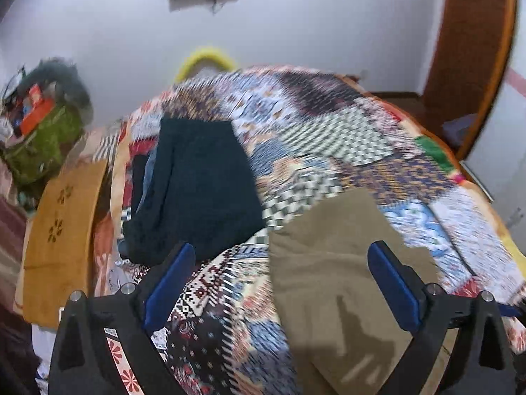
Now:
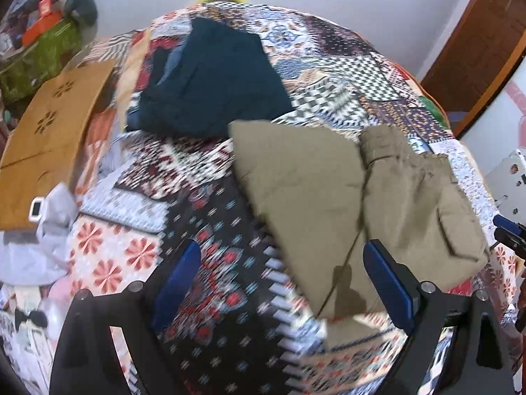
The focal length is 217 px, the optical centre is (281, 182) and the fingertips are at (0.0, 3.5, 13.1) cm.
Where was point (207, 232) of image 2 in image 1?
[191, 368]
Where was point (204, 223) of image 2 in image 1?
[188, 361]
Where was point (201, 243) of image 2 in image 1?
[187, 375]
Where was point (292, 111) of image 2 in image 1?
[262, 229]
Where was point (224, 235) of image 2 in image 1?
[201, 374]
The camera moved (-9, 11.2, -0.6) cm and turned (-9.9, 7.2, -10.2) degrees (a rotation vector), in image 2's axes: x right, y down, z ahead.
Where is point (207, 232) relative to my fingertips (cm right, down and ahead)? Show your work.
Match in image 1: (191, 368)
Lens distortion: too large to triangulate
Depth by eye ≈ 17.8 cm
Right of the camera ≈ -6.4 cm
Down from the camera ≈ 4.4 cm
From the fingertips = (right, down, depth) − fingertips = (-6.4, 4.4, 17.8) − (0.0, 3.5, 13.1) = (-6.4, 0.9, 4.7) cm
Is that point where the fingertips would close? no
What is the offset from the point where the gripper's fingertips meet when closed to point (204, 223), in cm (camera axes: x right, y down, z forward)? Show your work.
Match in image 1: (188, 361)
Lens distortion: too large to triangulate
Depth by eye ≈ 18.5 cm
Right of the camera ≈ -7.0 cm
Down from the camera ≈ 3.7 cm
From the fingertips = (right, down, depth) − fingertips = (-7.0, 3.7, 18.5) − (0.0, 3.5, 13.1) = (-7.0, 0.2, 5.4) cm
Is that point where the fingertips would close? no
